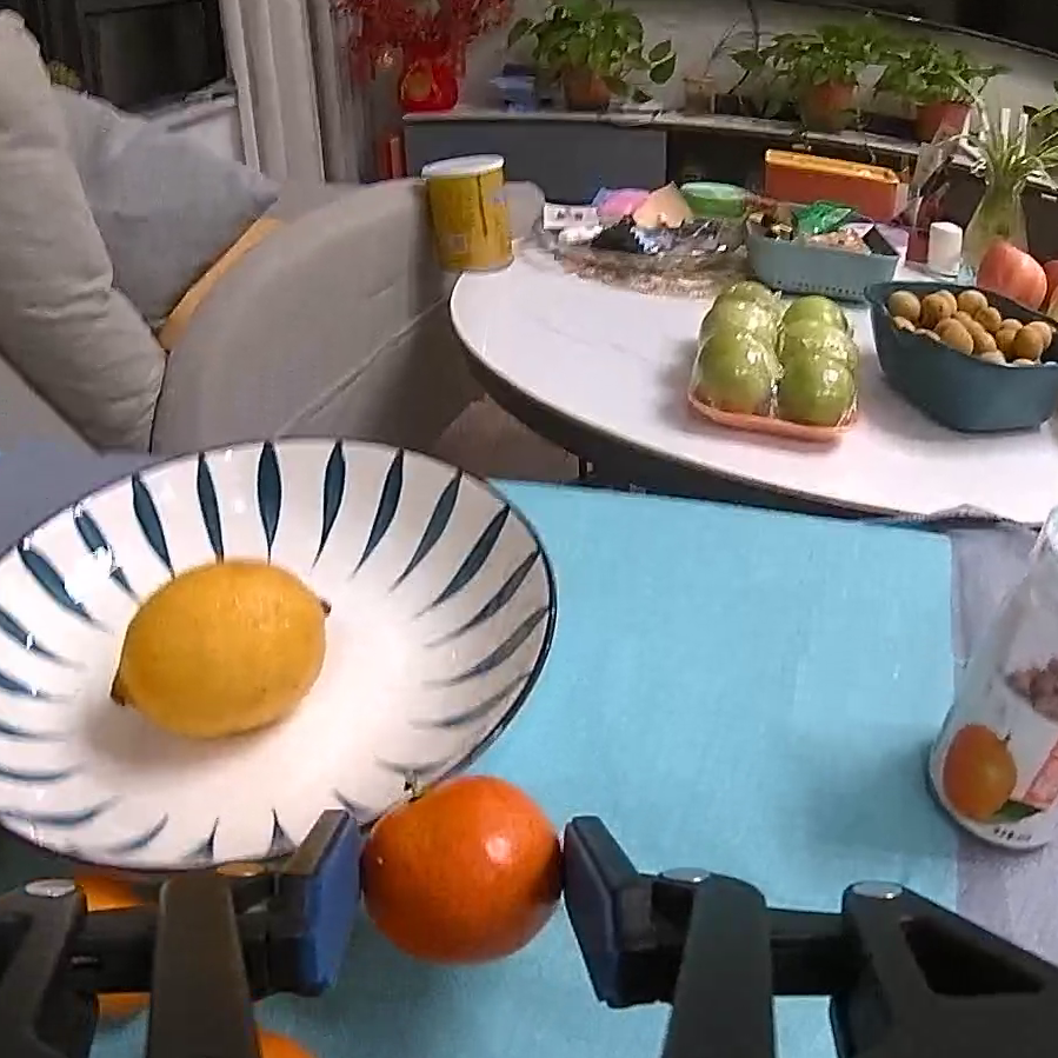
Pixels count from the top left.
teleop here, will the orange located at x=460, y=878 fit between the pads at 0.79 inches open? no
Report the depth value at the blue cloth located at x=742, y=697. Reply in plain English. The blue cloth located at x=742, y=697 lies at roughly 9.9 inches from the camera.
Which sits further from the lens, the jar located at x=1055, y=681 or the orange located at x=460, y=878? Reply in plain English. Depth comparison of the orange located at x=460, y=878 and the jar located at x=1055, y=681: the farther is the jar.
